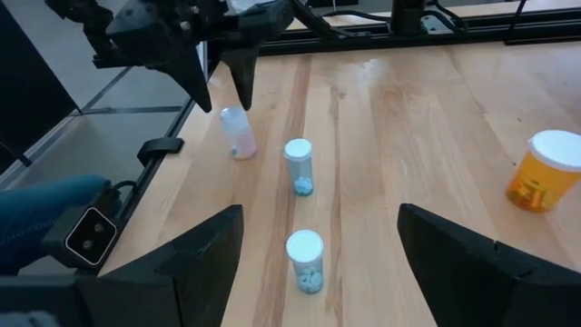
### do the fingertips undershoot the white cap at pixel (554, 144) when the gripper goes 10 inches forward? (Y/N)
N.

### Going from the white cap at pixel (554, 144) to the orange bottle at pixel (547, 175), what are the camera-frame left/right, up/down and forward/back distances?
0.2 inches left, then 1.0 inches down, then 0.0 inches forward.

